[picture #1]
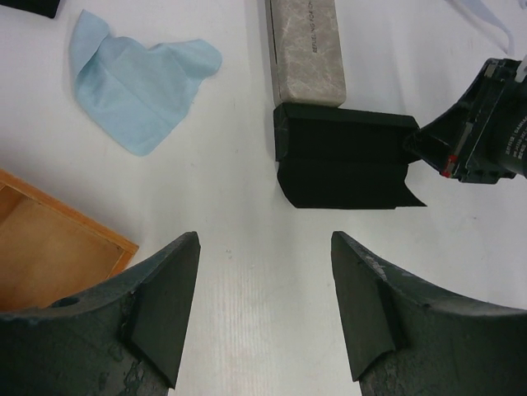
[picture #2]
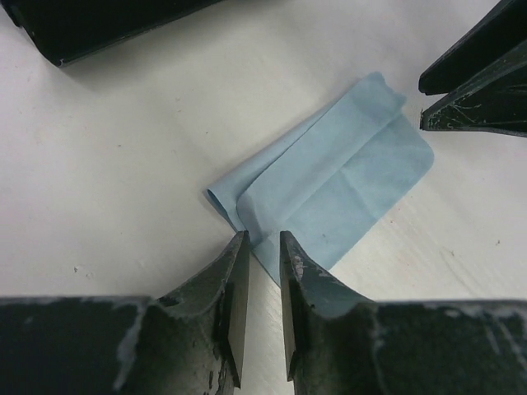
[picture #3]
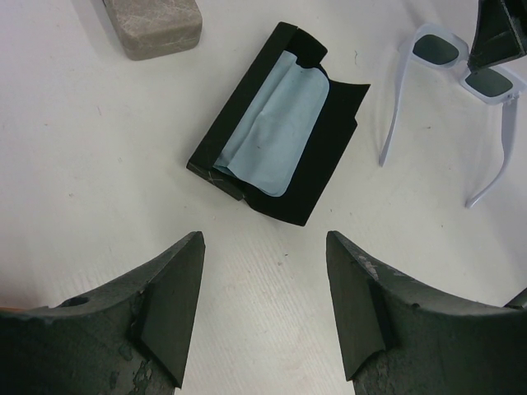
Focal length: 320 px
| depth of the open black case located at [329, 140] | 284 millimetres |
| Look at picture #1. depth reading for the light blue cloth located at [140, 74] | 260 millimetres |
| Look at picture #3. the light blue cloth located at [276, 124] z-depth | 287 millimetres |
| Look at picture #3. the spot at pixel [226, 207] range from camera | 268 millimetres |
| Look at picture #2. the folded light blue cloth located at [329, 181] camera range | 179 millimetres |
